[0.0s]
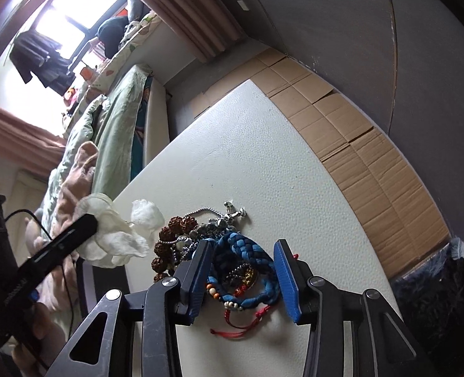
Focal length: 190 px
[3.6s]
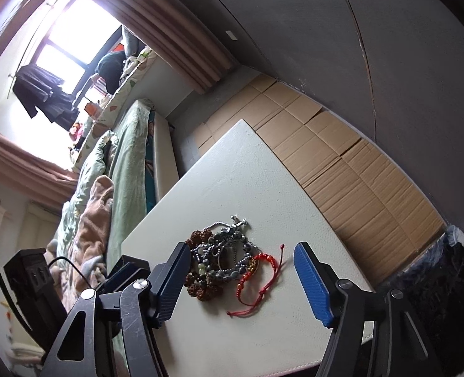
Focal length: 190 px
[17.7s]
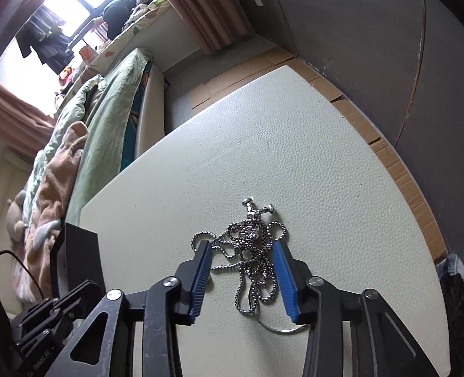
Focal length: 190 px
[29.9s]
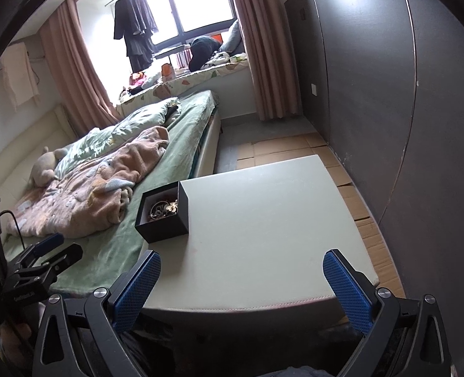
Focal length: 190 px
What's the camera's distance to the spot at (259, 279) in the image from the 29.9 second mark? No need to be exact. Maybe 0.28 metres.
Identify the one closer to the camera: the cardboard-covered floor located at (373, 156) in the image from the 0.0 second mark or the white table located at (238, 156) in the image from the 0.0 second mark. The white table is closer.
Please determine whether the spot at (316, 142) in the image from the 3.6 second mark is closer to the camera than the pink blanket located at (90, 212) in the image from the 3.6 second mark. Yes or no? no
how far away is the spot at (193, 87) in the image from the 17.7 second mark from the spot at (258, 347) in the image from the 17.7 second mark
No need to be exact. About 1.38 metres apart.
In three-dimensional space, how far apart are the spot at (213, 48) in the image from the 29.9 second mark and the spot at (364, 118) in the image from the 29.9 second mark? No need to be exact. Around 1.89 metres, point to point.
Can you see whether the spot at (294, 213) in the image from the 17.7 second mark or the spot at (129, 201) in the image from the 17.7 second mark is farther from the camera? The spot at (129, 201) in the image from the 17.7 second mark is the more distant one.
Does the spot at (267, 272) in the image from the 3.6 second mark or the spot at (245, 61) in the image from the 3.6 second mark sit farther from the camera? The spot at (245, 61) in the image from the 3.6 second mark, it's more distant.
